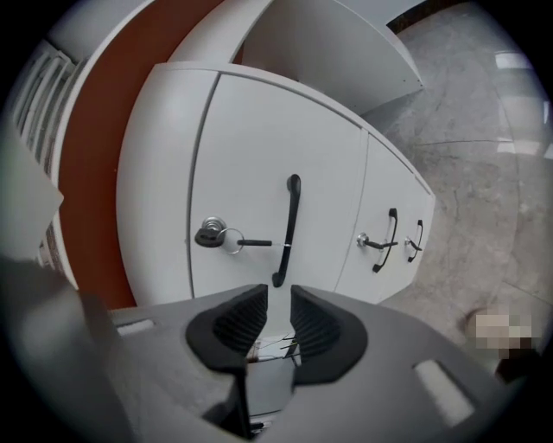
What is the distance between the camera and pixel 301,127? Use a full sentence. The camera is separated from pixel 301,127 by 11.0 cm.
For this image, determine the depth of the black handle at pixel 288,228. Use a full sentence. From the look of it, the black handle at pixel 288,228 is 12.5 cm from the camera.
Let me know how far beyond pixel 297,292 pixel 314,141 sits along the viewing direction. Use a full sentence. With pixel 297,292 set to zero depth, pixel 314,141 sits at 2.6 cm.
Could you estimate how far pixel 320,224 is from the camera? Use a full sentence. Pixel 320,224 lies at roughly 13.9 cm from the camera.
